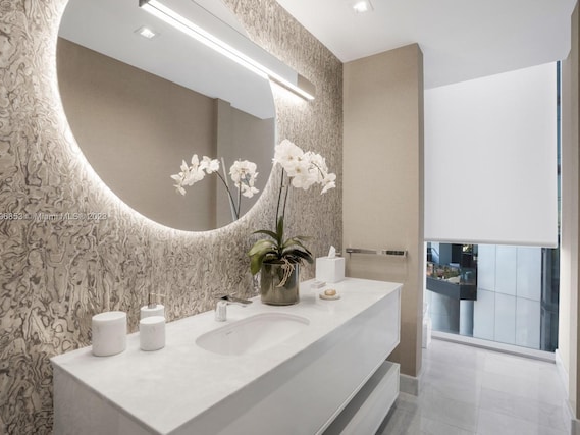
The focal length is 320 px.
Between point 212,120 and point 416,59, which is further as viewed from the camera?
point 416,59

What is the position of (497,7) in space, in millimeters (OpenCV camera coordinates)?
(1203, -1213, 1803)

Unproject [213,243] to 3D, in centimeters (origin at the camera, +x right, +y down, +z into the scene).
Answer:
(-33, 12, 143)

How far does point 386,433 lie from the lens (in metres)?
1.82

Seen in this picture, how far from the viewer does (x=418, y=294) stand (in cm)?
222

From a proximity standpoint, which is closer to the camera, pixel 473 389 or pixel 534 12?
pixel 534 12

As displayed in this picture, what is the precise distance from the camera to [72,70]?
989mm

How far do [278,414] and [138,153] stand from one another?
0.96 m

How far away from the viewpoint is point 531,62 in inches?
93.5

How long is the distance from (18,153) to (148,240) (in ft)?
1.46

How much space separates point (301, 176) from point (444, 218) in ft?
6.01

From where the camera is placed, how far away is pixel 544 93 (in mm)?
2422

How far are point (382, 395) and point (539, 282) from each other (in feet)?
6.39

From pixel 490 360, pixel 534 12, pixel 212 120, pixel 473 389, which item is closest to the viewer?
pixel 212 120

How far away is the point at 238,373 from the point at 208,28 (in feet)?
4.33

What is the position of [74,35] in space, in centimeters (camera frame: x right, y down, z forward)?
(-65, -55, 100)

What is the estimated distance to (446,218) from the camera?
2.76m

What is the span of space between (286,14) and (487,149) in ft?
6.28

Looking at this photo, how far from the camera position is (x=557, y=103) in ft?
7.86

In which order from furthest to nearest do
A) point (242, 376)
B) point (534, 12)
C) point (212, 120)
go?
1. point (534, 12)
2. point (212, 120)
3. point (242, 376)

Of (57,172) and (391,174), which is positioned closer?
(57,172)

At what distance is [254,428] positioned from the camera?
0.81 metres

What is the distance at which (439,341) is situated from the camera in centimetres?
307
